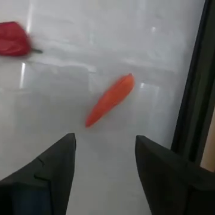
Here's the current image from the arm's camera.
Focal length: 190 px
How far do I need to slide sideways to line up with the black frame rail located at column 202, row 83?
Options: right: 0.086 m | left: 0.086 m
right: 0.086 m
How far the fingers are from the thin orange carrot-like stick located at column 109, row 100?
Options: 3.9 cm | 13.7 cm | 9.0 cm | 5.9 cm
5.9 cm
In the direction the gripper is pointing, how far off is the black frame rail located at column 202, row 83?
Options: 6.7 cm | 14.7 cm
6.7 cm
